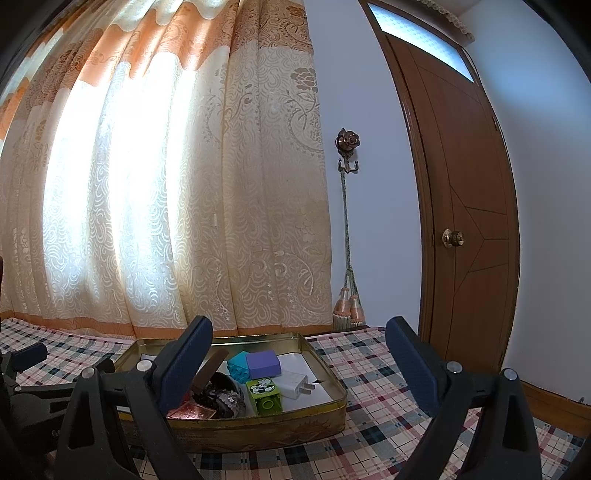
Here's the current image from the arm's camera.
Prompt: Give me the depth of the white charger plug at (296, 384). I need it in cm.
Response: Approximately 24.6 cm.

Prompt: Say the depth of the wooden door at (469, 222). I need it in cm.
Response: The wooden door at (469, 222) sits about 66.8 cm away.

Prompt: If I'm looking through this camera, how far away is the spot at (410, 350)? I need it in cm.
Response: Maybe 7.9 cm.

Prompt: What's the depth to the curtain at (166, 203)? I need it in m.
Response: 0.388 m.

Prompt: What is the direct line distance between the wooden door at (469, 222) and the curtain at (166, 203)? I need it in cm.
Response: ~94.6 cm

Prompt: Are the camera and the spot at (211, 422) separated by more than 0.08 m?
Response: yes

